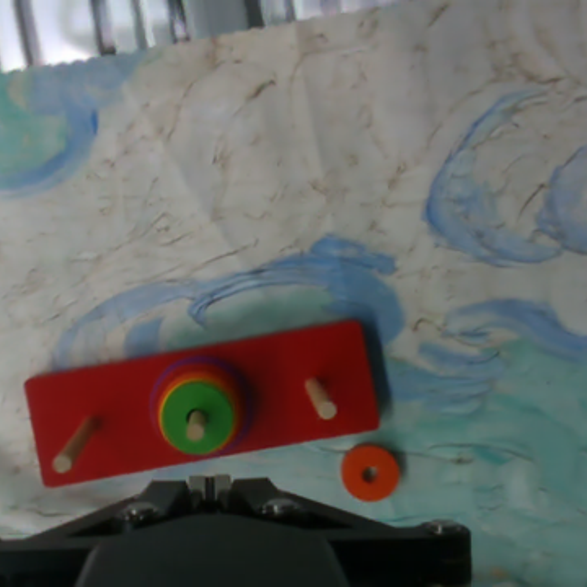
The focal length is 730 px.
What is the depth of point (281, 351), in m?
0.38
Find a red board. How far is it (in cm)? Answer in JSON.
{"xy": [105, 392], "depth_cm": 38.3}
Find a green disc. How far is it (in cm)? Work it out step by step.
Location: (198, 397)
Edge pixels: (160, 418), (235, 418)
Size in pixels = 235 - 160 = 75 px
Physical size ~ 3.6 cm
Depth = focal length * physical size / size in pixels = 730 * 3.6 / 75 = 35.0 cm
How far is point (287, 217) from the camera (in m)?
0.39
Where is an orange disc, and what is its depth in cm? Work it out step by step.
Location: (369, 465)
Edge pixels: (341, 473), (400, 473)
Size in pixels = 400 - 341 = 59 px
Physical size ~ 3.0 cm
Depth = focal length * physical size / size in pixels = 730 * 3.0 / 59 = 37.1 cm
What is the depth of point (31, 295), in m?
0.39
